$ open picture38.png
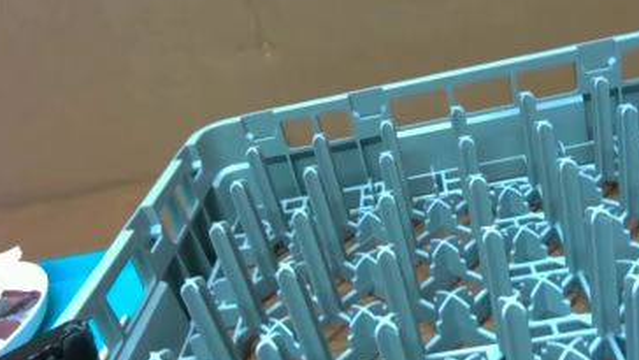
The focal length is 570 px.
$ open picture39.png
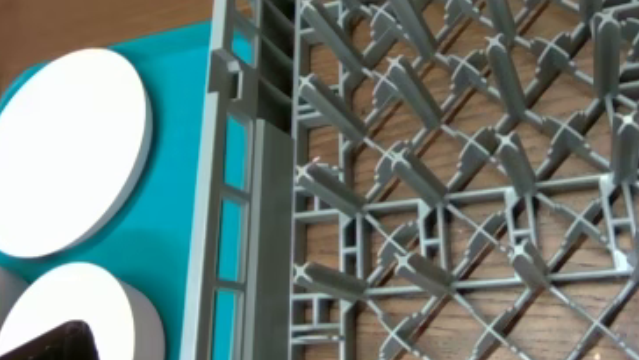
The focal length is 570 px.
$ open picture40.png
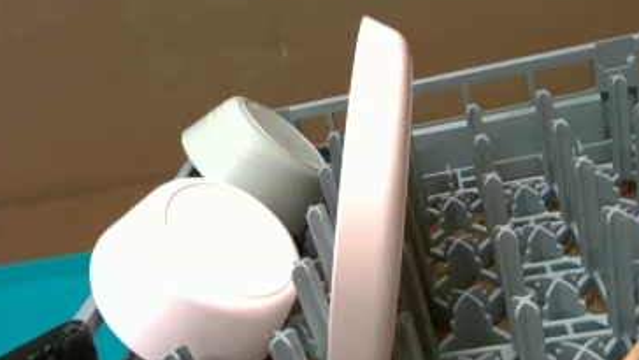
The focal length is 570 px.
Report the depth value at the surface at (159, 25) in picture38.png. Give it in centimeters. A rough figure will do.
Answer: approximately 62 centimeters
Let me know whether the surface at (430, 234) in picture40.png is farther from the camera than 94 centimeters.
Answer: nope
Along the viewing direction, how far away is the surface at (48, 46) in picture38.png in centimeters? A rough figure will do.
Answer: approximately 65 centimeters
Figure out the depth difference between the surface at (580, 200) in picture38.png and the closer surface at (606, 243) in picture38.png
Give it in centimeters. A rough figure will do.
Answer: approximately 5 centimeters
